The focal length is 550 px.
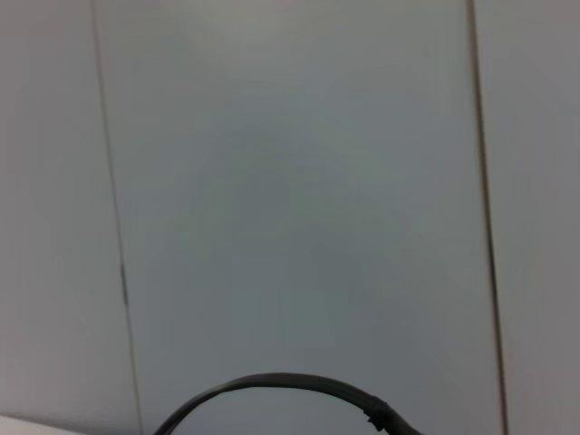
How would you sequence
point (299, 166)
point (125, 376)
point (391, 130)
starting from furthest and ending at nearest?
point (125, 376) > point (299, 166) > point (391, 130)

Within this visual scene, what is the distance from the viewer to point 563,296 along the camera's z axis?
1.232 feet

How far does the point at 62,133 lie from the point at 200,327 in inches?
10.88

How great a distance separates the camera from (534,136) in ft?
1.223

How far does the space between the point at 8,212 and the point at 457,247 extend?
1.823ft

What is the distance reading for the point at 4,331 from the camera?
720 millimetres

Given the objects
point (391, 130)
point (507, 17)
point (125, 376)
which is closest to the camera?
point (507, 17)

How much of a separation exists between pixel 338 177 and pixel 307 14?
0.445 ft

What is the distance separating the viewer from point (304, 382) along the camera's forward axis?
49.7 centimetres

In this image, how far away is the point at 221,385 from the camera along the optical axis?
0.548m

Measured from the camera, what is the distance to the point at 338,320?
0.471 m

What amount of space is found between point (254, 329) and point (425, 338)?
0.546 ft

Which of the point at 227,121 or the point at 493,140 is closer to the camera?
the point at 493,140

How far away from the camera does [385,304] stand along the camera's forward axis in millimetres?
446

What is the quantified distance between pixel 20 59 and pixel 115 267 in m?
0.276

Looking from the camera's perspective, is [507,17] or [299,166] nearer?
[507,17]

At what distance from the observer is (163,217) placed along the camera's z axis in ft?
1.855

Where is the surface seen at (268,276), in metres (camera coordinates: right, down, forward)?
(-0.025, 0.054, 0.504)

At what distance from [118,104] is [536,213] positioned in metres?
0.421

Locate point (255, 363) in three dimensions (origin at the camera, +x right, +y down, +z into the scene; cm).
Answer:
(-3.9, 13.8, 52.4)

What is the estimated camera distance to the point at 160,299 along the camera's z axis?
0.579 metres

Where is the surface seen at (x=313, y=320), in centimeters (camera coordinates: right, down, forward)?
(1.5, 9.0, 48.4)

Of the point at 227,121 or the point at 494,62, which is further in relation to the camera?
the point at 227,121
